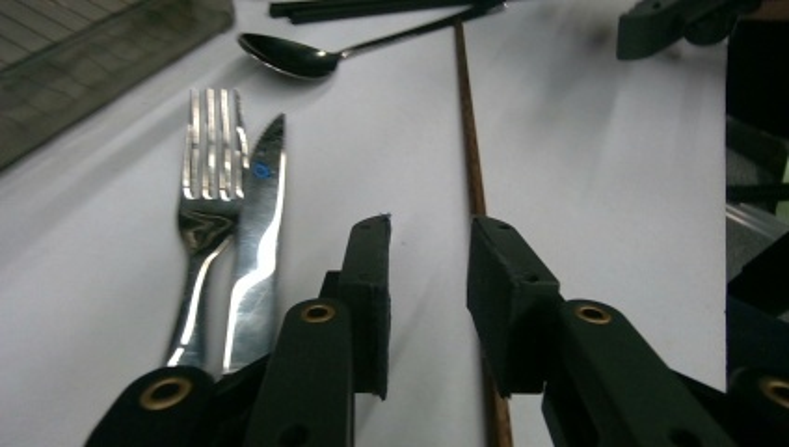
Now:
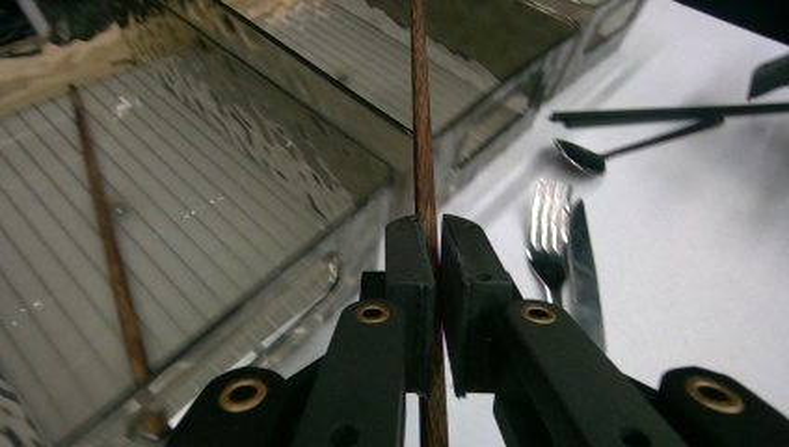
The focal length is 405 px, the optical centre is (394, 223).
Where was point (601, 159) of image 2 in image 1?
[333, 58]
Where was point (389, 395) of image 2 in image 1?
on the gripper
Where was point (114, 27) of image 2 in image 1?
out of view
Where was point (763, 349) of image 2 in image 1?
hidden
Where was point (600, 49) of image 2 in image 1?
out of view
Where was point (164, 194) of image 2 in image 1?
out of view
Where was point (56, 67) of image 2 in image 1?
out of view
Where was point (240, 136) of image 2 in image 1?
out of view
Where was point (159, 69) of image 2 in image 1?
out of view
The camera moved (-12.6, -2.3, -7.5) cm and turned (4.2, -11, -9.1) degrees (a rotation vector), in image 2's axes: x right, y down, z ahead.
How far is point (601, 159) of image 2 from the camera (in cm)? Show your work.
In image 1: (333, 58)
Lens distortion: small
With the camera's turn undone = (333, 58) rotated by (-4.2, 11, 9.1) degrees = (435, 91)
Shift in x = 435 - 601 = -166 px
Pixels from centre = 435 - 394 = 41 px
Depth = (focal length * move right - pixels from centre * move ahead) / shift = (405 * (-12.6) - 41 * (-7.5)) / (-166) = (-5103 - (-307.5)) / (-166) = -4795.5 / (-166) = 28.9 cm
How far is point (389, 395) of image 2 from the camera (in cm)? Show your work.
In image 1: it moves with the camera, so can't triangulate
Estimated depth: about 5.3 cm
